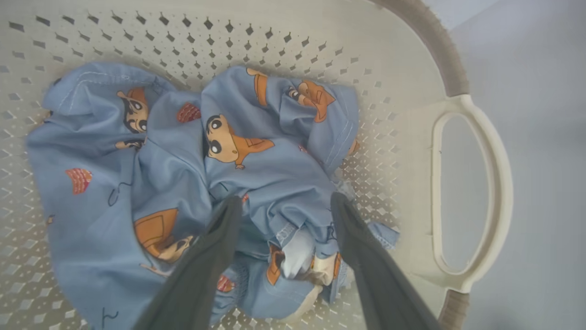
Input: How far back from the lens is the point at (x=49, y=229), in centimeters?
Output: 14.3cm or so.
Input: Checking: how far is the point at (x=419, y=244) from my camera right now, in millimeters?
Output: I'd estimate 150mm.
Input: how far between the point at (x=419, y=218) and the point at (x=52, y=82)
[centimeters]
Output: Around 26.3cm.
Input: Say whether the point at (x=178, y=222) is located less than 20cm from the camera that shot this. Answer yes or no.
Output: yes
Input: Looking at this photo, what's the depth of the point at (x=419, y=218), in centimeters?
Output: It's roughly 15.2cm from the lens.
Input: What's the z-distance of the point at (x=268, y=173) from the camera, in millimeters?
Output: It's roughly 160mm from the lens.
